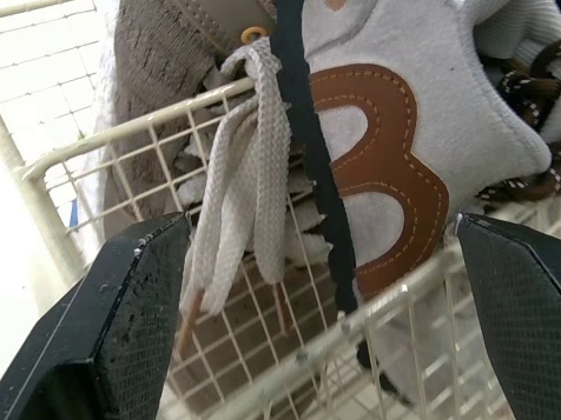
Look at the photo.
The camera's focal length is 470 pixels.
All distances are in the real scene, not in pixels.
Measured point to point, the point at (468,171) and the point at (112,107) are 11.6 cm apart.
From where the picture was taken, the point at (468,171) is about 10.5 cm away.
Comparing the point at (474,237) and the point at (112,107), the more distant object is the point at (112,107).
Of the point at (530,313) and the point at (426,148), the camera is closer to the point at (530,313).
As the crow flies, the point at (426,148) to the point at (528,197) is 2.9 cm.
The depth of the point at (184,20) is 14.4 cm.
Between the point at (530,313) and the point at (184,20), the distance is 12.5 cm.
